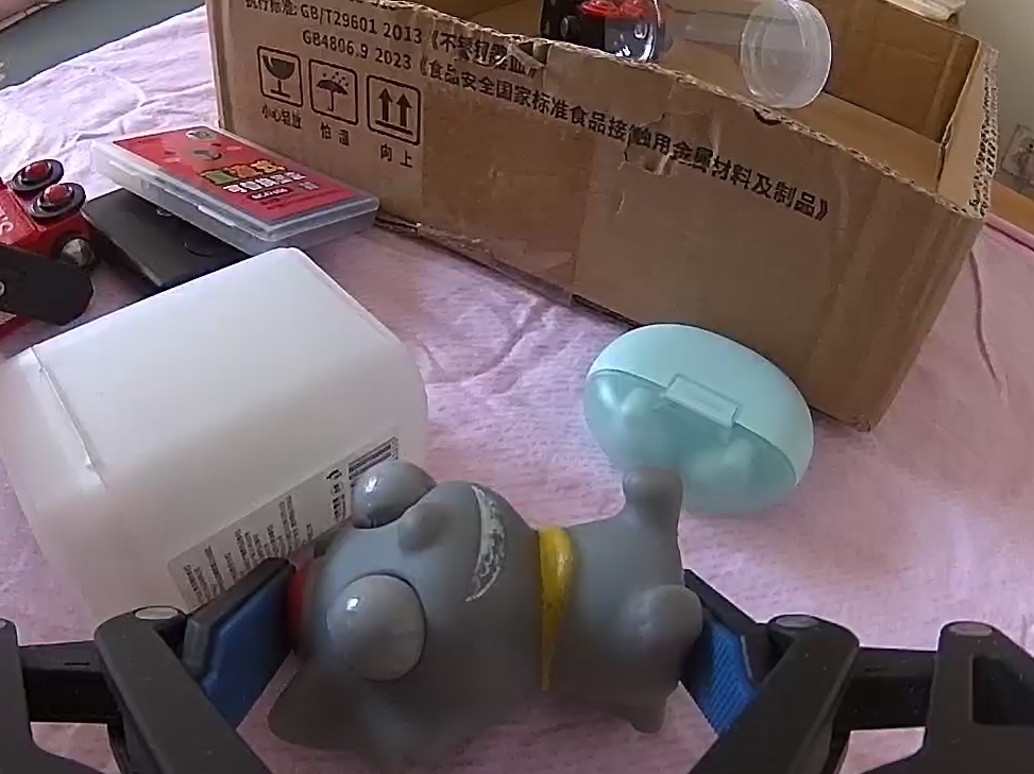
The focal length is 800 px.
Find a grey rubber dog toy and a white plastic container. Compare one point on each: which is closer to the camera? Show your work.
Grey rubber dog toy: pixel (433, 614), depth ≈ 10.8 cm
White plastic container: pixel (179, 441), depth ≈ 13.6 cm
Compare the depths: 10.8 < 13.6
Closer: grey rubber dog toy
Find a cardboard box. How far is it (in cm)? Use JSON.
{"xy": [816, 235], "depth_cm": 17.5}
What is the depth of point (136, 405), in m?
0.139
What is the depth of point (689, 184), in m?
0.188
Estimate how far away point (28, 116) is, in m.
0.308
